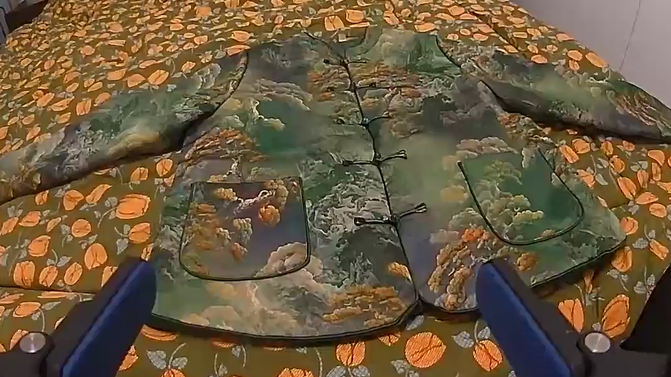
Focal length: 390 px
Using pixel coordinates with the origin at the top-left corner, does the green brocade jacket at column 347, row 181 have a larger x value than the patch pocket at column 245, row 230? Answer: Yes
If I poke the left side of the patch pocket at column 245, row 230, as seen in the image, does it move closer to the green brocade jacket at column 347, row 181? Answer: Yes
